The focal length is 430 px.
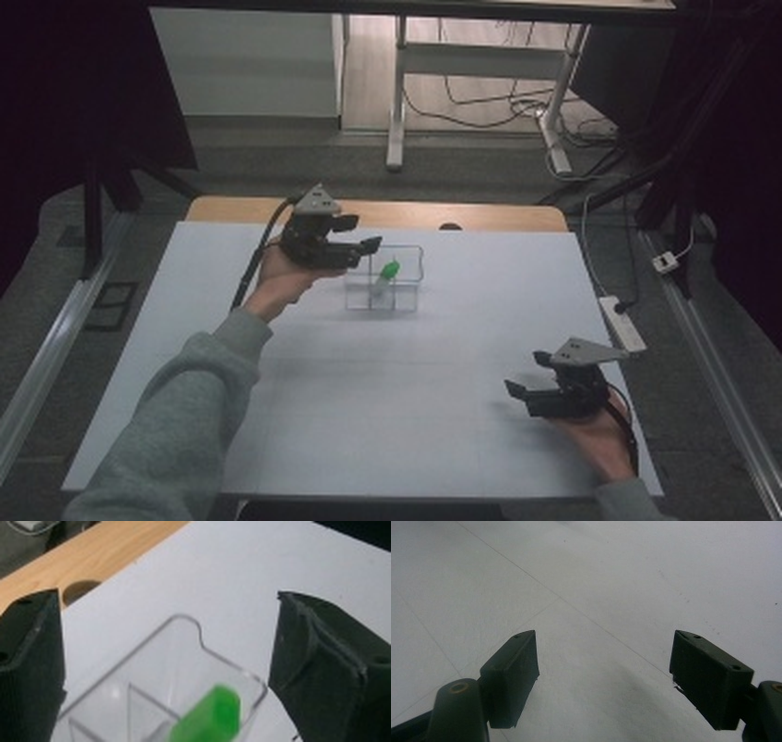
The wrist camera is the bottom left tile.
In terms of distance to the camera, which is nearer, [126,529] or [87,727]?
[87,727]

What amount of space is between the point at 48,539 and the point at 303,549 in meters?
1.323

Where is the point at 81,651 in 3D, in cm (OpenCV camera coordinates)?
(-9.5, 1.6, 34.1)

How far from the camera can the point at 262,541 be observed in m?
0.485

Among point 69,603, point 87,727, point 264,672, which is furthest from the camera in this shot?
point 69,603

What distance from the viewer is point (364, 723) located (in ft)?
0.286

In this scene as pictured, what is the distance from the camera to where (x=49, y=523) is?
1661 millimetres

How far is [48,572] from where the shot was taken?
1.441 ft

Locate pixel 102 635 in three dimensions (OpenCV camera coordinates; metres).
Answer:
(-0.080, 0.003, 0.357)

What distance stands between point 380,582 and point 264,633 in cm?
15.2

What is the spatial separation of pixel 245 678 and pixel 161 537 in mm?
323

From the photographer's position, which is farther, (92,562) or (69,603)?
(92,562)

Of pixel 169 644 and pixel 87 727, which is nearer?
pixel 87 727

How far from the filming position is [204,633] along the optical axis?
14.62 inches

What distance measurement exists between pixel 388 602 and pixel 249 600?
13.3 centimetres

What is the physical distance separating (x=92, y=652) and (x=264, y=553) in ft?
0.737

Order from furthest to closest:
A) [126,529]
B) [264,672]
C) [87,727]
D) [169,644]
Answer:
[126,529], [264,672], [169,644], [87,727]

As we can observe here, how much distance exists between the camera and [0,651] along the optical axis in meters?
0.080

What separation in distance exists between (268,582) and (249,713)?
0.243 meters

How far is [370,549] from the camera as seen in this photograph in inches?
19.50

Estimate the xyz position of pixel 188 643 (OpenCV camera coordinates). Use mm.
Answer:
(-5, 7, 238)

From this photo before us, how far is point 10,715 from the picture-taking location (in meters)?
0.078

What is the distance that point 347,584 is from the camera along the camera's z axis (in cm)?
44.4
